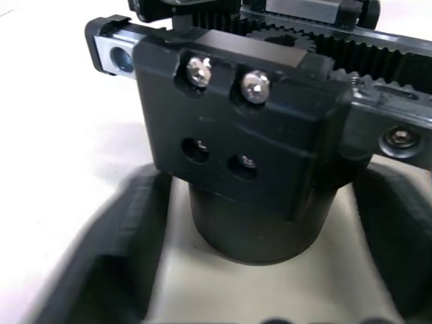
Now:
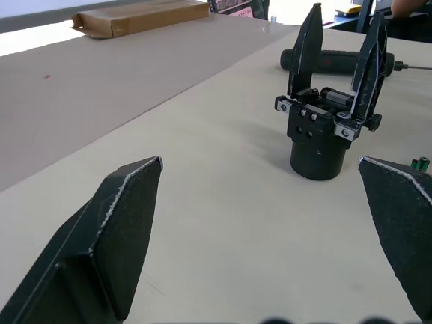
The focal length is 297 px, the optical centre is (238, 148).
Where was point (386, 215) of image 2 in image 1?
on the gripper
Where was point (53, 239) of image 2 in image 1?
on the gripper
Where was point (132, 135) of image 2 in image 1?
out of view
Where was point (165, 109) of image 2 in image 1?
out of view
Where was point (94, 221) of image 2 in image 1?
on the gripper
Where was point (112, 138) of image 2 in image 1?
out of view
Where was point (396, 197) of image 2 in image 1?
on the gripper
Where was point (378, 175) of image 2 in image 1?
on the gripper
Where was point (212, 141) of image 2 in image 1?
out of view
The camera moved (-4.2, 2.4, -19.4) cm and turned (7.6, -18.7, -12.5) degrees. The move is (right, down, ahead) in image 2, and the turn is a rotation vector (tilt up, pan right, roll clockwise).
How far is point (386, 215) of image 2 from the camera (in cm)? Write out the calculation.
Same point in image 1: it moves with the camera, so can't triangulate
Depth ≈ 8.4 cm
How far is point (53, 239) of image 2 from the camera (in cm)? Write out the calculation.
Same point in image 1: it moves with the camera, so can't triangulate
Depth ≈ 6.1 cm
